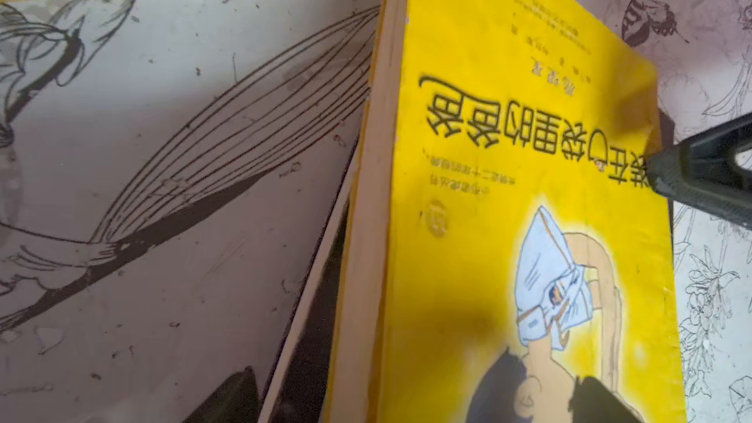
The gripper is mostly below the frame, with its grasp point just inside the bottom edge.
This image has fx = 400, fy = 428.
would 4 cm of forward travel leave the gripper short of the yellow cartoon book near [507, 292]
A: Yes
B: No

B: No

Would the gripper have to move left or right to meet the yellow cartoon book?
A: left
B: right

B: right

